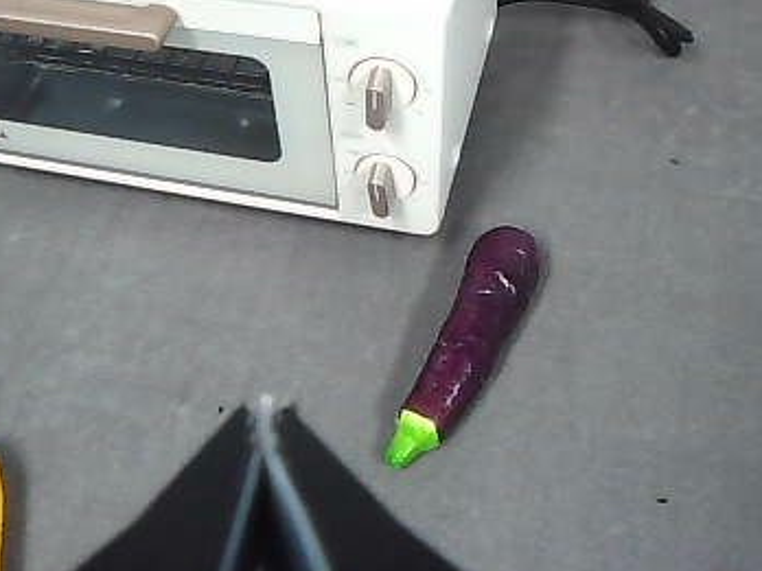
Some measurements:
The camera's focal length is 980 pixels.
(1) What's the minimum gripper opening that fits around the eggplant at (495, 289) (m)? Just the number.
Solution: 0.038
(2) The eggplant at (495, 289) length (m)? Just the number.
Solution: 0.152
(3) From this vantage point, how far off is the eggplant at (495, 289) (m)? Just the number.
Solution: 0.572
